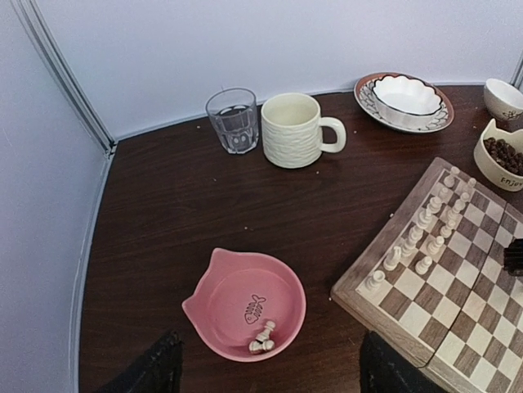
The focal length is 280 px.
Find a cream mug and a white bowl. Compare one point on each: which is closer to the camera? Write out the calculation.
Cream mug: at (291, 147), depth ≈ 40.5 cm
White bowl: at (498, 175), depth ≈ 35.7 cm
Depths: 35.7 < 40.5
Closer: white bowl
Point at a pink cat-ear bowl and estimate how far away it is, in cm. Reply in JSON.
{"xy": [246, 290], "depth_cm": 32.7}
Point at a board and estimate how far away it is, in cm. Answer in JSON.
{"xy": [451, 318], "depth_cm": 25.3}
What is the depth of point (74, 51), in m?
0.40
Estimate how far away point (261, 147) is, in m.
0.48
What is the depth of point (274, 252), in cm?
36.2
